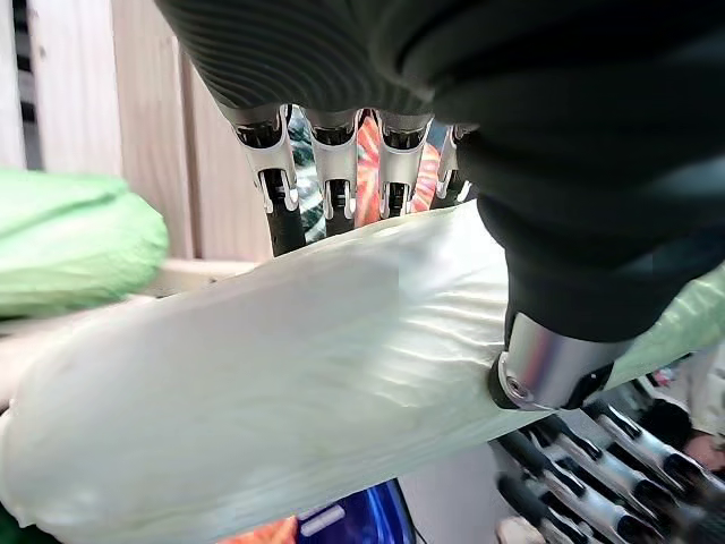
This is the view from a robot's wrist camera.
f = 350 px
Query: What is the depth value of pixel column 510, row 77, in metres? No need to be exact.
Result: The distance between the lens and pixel column 510, row 77 is 0.04 metres.
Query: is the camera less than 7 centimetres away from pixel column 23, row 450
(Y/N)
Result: N
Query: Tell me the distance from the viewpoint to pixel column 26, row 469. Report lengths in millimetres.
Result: Relative to the camera, pixel column 26, row 469 sits at a depth of 102 millimetres.
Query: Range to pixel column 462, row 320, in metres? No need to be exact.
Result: Pixel column 462, row 320 has a depth from the camera of 0.12 metres.
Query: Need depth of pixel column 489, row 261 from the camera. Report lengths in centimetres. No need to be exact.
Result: The z-distance from the camera to pixel column 489, row 261 is 12 centimetres.
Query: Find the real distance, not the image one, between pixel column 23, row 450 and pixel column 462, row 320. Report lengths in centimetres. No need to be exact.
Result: The 3D distance between pixel column 23, row 450 and pixel column 462, row 320 comes to 14 centimetres.
